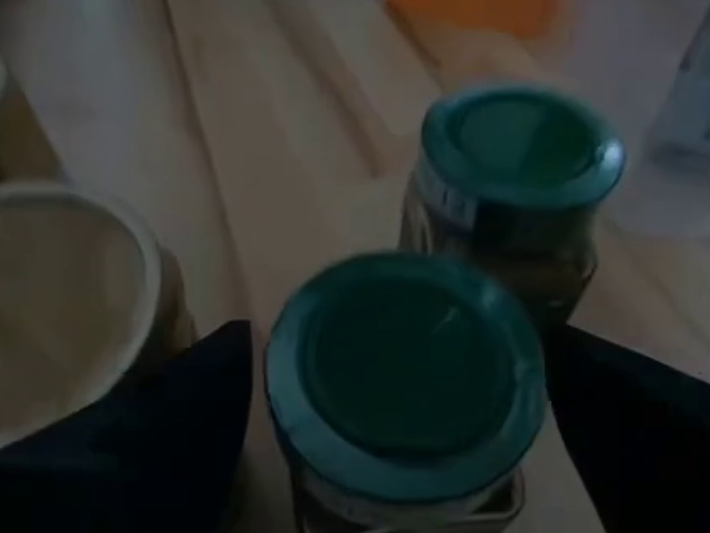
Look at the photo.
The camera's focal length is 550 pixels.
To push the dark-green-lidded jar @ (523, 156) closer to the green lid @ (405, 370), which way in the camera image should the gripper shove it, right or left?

left

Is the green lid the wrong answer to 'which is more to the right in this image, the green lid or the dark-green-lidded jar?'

yes

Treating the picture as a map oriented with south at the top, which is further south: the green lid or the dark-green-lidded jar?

the dark-green-lidded jar

